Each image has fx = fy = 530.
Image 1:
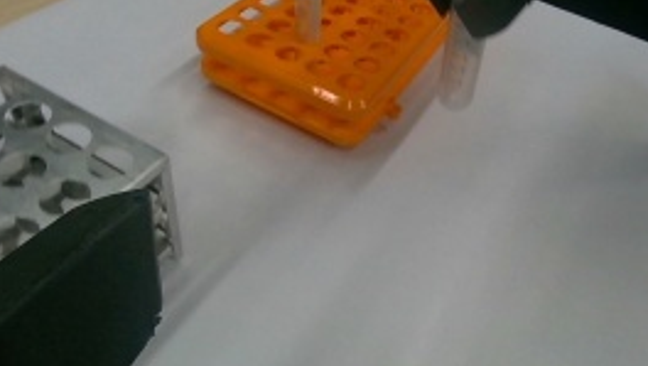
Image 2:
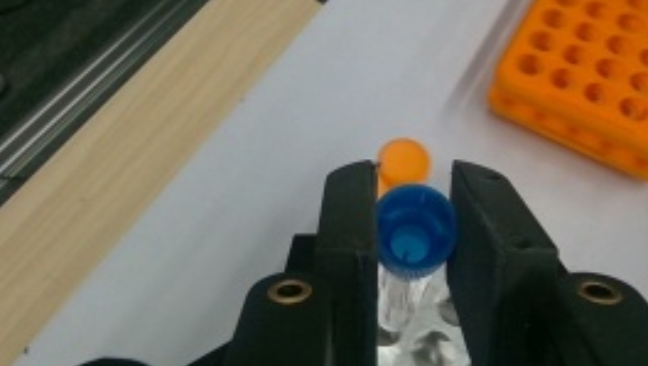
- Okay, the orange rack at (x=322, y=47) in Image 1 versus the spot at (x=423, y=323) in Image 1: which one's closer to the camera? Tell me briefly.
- The spot at (x=423, y=323) in Image 1 is closer.
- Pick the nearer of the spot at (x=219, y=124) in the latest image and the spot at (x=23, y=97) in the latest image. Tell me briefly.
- The spot at (x=219, y=124) in the latest image.
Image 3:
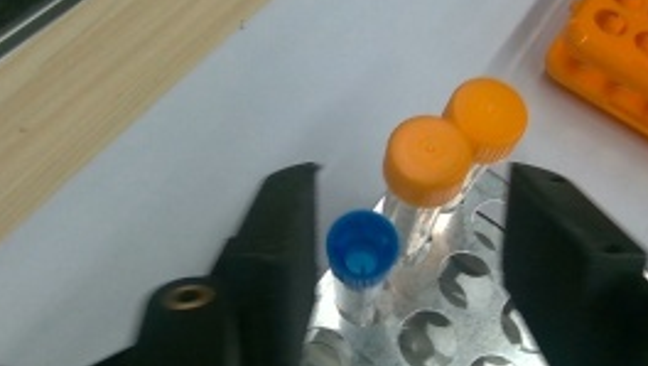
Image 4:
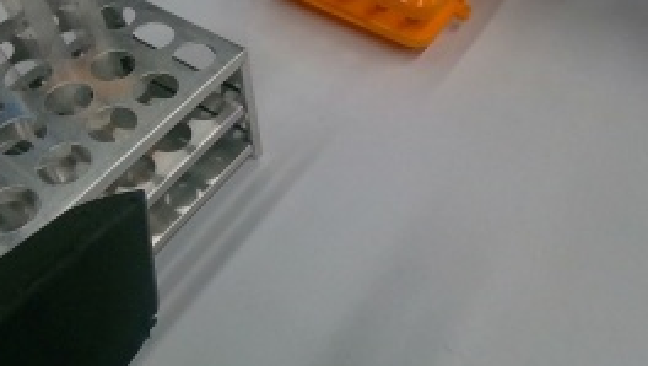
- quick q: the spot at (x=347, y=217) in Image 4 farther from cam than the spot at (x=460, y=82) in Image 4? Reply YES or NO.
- NO
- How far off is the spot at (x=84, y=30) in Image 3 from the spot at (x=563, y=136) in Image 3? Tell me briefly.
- Somewhere around 28.1 centimetres.
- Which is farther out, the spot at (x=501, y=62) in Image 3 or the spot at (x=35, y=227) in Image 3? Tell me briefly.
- I think the spot at (x=501, y=62) in Image 3.
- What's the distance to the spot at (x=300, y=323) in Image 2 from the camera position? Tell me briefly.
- The camera is 6.5 centimetres from the spot at (x=300, y=323) in Image 2.
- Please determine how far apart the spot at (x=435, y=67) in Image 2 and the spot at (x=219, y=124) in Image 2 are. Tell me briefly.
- Looks like 16.4 centimetres.
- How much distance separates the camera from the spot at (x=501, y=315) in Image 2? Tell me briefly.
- The depth is 7.5 centimetres.
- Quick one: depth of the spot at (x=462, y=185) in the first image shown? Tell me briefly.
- Roughly 34.4 centimetres.
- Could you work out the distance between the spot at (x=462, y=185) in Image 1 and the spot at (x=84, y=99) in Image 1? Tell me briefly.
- Around 25.4 centimetres, point to point.
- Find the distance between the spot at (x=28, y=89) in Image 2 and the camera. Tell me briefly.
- That's 126.0 centimetres.
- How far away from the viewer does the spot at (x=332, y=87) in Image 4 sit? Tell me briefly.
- About 32.6 centimetres.
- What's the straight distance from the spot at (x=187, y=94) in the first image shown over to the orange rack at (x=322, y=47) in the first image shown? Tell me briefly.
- approx 10.0 centimetres
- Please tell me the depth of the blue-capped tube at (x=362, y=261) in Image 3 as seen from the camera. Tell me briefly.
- The depth is 11.3 centimetres.
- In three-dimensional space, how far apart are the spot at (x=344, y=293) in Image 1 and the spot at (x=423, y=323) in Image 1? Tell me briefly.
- About 4.4 centimetres.
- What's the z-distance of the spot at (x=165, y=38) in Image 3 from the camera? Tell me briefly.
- Estimated at 32.1 centimetres.
